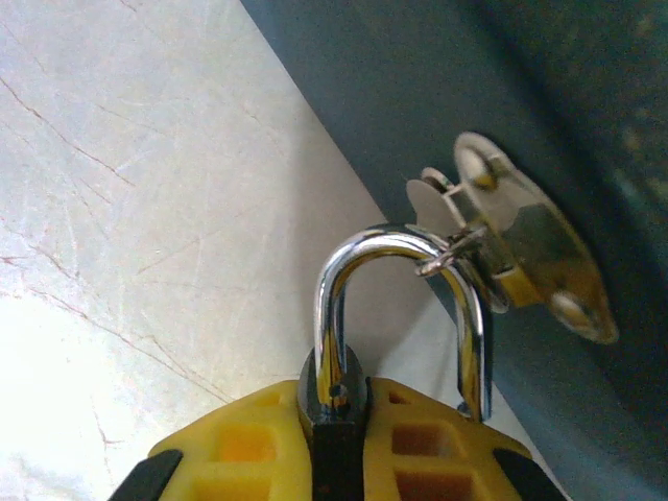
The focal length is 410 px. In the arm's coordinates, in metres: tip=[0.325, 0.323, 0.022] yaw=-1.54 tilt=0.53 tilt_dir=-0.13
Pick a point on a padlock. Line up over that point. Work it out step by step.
Padlock: pixel (334, 419)
Going straight down, the gripper lands at: (335, 406)
Error right in the image ~ -0.002 m
Error up in the image ~ 0.005 m, after correcting for the viewing angle (in raw pixels, the point is below the landing spot)
Image right, in the arm's axes = (cos(yaw), sin(yaw)) = (cos(-1.54), sin(-1.54)) = (0.031, -1.000)
Image up, in the arm's axes = (-sin(yaw), cos(yaw)) = (1.000, 0.031)
Move = error right * image right + error up * image up = -0.002 * (0.031, -1.000) + 0.005 * (1.000, 0.031) = (0.005, 0.002) m
New position = tip + move = (0.325, 0.323) + (0.005, 0.002) = (0.330, 0.325) m
Distance to move = sqrt(0.005**2 + 0.002**2) = 0.005 m
Lined up before the move (within 0.02 m)? 0.005 < 0.02, so yes
